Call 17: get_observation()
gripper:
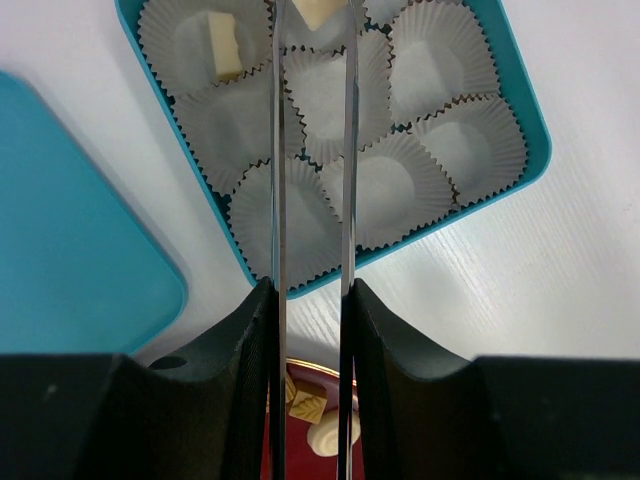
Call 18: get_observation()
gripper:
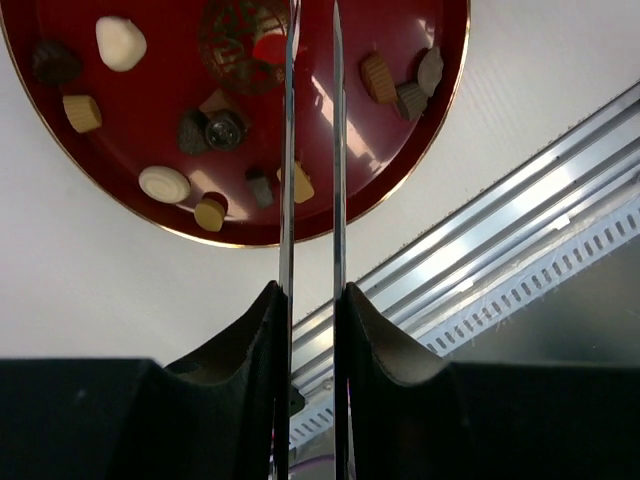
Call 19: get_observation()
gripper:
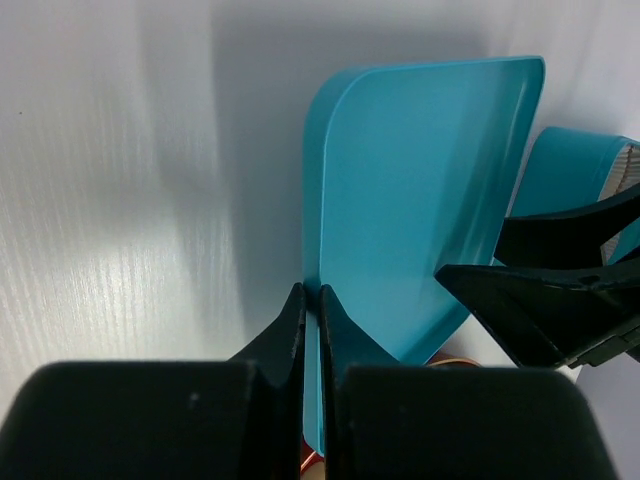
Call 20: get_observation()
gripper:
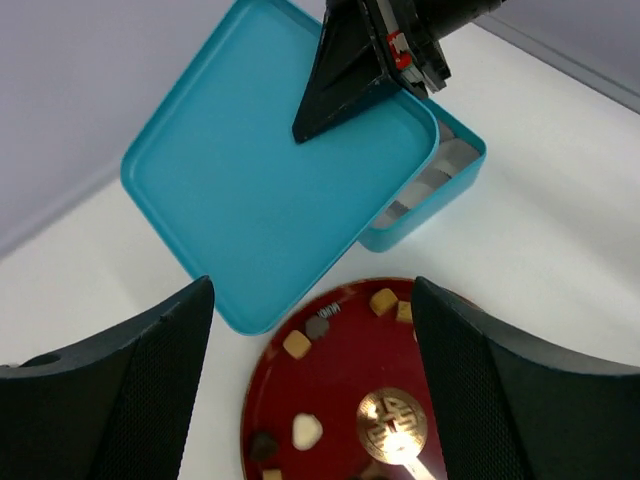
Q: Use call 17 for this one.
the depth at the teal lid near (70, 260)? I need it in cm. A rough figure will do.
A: 25 cm
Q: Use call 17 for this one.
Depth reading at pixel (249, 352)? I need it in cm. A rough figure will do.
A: 8 cm
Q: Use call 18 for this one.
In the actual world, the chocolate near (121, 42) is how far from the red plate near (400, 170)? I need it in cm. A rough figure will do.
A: 21 cm
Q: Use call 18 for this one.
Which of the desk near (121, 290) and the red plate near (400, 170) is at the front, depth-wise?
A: the red plate
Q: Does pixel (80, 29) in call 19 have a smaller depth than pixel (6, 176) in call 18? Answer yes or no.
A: yes
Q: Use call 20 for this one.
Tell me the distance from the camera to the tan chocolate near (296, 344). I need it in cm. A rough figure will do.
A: 43 cm
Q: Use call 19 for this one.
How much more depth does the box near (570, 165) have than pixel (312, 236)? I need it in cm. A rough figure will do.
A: 17 cm
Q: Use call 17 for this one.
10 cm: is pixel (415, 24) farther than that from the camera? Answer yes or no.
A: yes
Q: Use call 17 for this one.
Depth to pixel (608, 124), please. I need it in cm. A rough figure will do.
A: 28 cm
